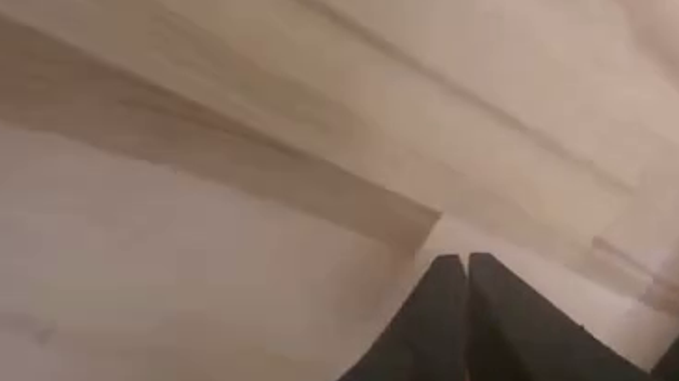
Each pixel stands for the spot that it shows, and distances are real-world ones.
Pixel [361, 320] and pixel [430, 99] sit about 6.0 cm from each other.
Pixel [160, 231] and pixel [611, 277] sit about 12.9 cm from each other.
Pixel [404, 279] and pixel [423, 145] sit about 3.7 cm from each other.
